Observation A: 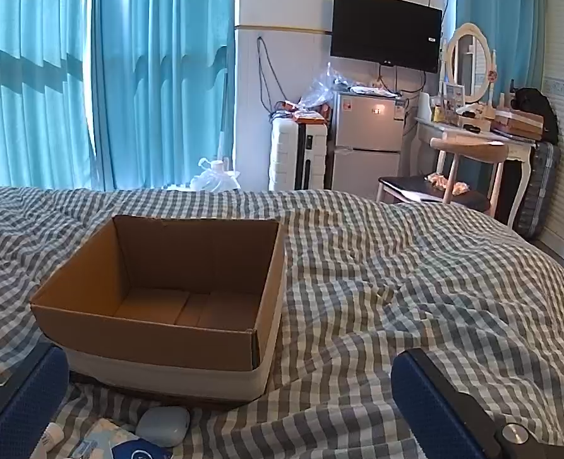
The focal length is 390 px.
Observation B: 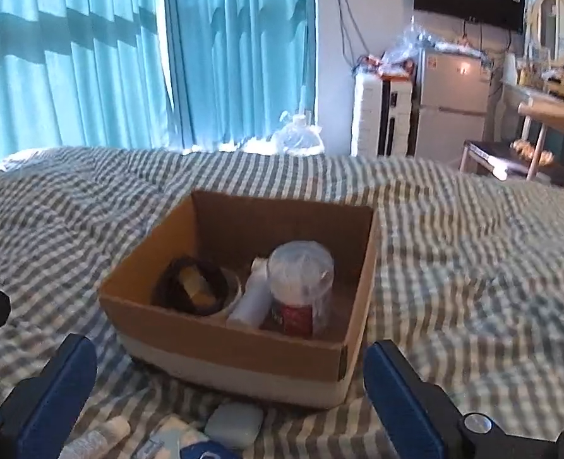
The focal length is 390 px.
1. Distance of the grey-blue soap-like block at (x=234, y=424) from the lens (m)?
0.31 metres.
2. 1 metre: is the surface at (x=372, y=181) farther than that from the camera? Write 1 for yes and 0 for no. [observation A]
1
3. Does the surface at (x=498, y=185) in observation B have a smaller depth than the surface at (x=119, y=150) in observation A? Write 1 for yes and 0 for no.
1
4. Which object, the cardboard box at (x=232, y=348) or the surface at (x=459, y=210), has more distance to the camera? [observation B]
The surface at (x=459, y=210).
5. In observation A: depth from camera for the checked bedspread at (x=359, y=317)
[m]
0.46 metres.
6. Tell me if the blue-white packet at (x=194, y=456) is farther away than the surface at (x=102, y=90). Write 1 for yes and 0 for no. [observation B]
0
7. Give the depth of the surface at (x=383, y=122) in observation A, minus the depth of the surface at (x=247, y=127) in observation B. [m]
-0.44 metres.
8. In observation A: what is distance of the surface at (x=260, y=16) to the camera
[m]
2.11 metres.
